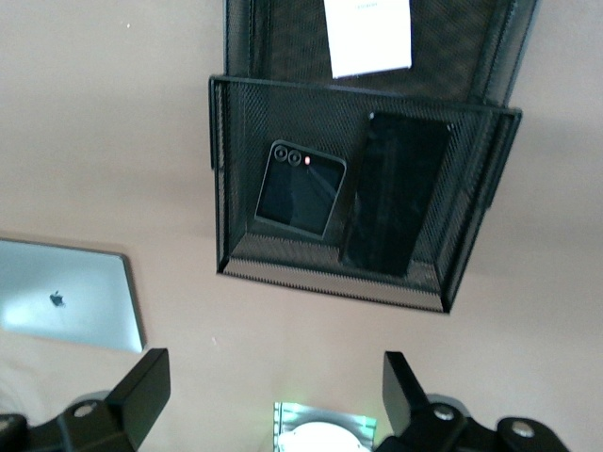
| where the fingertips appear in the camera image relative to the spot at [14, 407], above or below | above |
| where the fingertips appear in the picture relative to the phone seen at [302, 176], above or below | below |
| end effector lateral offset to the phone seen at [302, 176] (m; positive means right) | +0.012 |
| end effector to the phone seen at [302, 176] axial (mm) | 193 |
